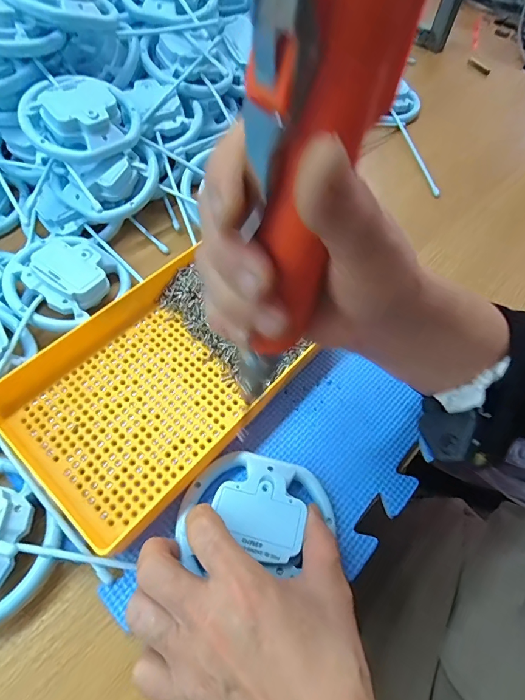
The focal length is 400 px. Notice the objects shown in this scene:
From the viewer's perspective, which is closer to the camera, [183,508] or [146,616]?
[146,616]

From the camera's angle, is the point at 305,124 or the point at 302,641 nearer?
the point at 305,124

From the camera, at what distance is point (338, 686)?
6.88 inches

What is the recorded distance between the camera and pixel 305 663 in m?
0.178

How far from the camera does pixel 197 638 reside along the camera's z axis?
0.193 m

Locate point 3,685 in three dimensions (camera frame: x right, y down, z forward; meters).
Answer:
(-0.153, 0.198, 0.234)

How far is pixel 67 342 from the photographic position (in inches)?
12.54

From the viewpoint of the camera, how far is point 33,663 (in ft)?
0.786

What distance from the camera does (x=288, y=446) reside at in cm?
30.6

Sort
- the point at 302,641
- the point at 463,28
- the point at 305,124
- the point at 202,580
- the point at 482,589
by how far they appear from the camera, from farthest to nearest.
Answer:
the point at 463,28
the point at 482,589
the point at 202,580
the point at 302,641
the point at 305,124

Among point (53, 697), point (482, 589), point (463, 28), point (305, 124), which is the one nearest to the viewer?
point (305, 124)

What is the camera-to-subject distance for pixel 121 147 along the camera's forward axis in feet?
1.251

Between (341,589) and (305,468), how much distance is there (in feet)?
0.288

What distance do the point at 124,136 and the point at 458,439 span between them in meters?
0.384

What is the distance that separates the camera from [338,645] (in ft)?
0.613

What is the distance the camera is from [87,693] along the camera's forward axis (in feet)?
0.766

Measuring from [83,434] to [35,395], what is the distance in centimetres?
5.4

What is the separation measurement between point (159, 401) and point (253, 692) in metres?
0.190

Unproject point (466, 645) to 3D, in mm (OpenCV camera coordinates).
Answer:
(154, 223, 298)

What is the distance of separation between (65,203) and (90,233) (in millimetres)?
35

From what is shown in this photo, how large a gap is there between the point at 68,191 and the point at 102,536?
319mm

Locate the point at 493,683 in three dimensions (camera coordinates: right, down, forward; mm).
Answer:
(157, 226, 268)

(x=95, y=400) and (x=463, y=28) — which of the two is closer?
(x=95, y=400)
